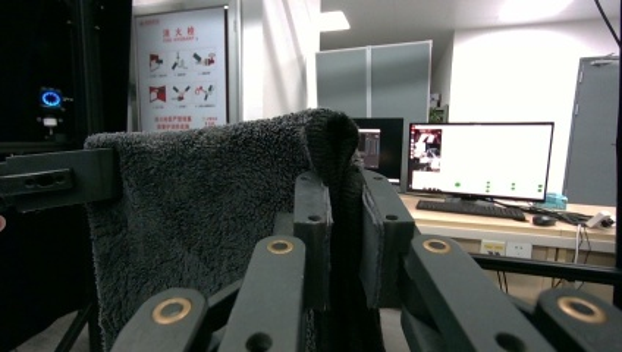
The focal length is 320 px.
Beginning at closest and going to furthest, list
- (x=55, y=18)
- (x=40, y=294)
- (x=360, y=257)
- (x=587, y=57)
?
(x=360, y=257)
(x=55, y=18)
(x=40, y=294)
(x=587, y=57)

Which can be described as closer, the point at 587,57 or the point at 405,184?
the point at 405,184

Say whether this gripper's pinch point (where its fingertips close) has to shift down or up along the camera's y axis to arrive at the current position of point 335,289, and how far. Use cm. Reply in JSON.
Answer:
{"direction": "down", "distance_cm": 2.6}

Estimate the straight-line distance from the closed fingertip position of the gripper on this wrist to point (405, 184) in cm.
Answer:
168.3

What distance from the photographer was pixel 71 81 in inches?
54.53

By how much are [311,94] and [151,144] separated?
2027mm

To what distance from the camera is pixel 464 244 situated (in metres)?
1.266

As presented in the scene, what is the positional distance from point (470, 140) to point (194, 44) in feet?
4.586

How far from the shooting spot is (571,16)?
3585 mm

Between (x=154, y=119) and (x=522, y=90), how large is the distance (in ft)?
13.113

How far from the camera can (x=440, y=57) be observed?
4140 mm

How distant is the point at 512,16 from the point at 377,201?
4637mm

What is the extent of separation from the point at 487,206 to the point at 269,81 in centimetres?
119.7

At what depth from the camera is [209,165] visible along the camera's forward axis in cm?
13.4

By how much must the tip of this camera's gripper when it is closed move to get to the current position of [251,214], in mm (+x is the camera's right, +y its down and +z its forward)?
(-32, 9, 15)

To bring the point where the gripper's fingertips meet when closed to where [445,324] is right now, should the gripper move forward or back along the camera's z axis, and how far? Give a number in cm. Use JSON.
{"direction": "back", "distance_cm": 5.8}

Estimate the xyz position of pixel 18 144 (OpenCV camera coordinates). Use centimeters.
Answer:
(-114.0, -12.2, 123.6)

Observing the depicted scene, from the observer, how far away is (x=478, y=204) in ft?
4.931

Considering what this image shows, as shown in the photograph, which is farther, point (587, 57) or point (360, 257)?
point (587, 57)

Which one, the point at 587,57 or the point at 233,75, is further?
the point at 587,57

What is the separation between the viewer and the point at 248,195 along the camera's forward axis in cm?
12.8

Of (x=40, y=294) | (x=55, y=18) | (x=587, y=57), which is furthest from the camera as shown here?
(x=587, y=57)

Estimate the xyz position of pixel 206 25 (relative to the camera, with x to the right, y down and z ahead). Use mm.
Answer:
(-490, -705, 1490)

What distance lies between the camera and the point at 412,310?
0.073 meters

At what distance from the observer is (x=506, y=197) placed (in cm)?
148.5

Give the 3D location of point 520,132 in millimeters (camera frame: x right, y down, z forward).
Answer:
(942, -193, 1424)

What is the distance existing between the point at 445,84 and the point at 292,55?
2867mm
